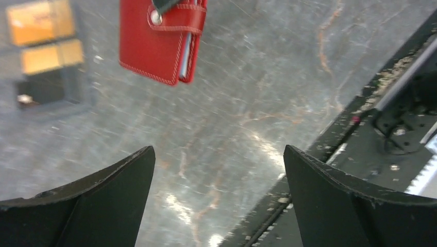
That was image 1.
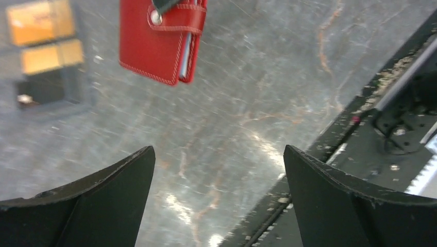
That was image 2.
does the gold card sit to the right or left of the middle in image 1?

left

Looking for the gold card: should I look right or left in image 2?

left

